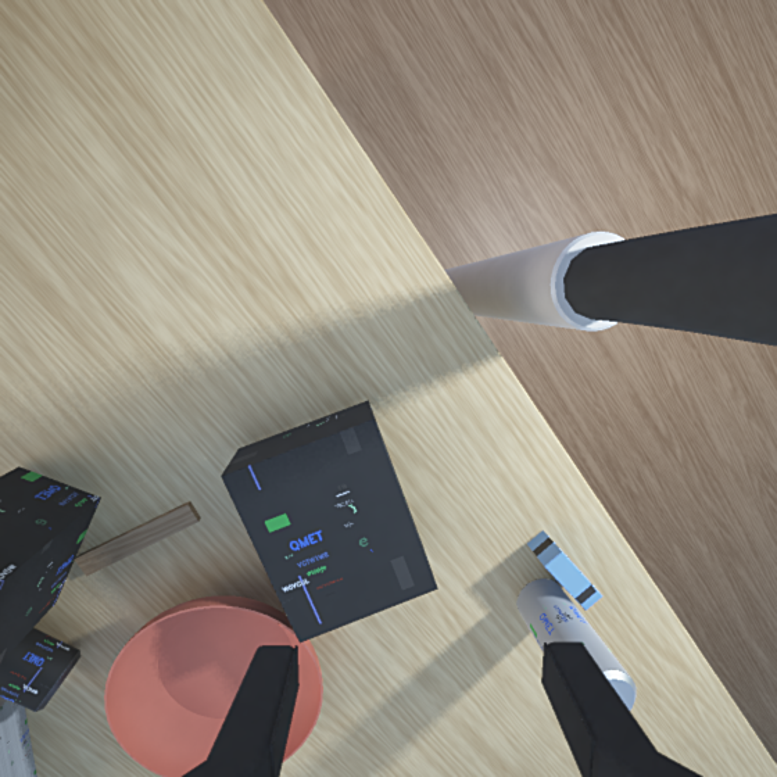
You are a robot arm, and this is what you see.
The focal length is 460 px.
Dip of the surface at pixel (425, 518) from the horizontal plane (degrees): 0
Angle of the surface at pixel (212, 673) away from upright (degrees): 90
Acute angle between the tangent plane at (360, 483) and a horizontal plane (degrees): 0
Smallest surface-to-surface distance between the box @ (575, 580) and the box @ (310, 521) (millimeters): 112
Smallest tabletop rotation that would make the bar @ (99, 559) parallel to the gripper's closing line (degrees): 25
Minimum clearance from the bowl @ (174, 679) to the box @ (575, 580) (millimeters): 237
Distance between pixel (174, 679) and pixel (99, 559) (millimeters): 149
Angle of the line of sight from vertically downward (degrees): 13
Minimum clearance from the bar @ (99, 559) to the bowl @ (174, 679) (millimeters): 61
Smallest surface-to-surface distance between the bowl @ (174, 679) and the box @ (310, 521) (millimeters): 7
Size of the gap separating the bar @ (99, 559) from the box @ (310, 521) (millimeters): 61
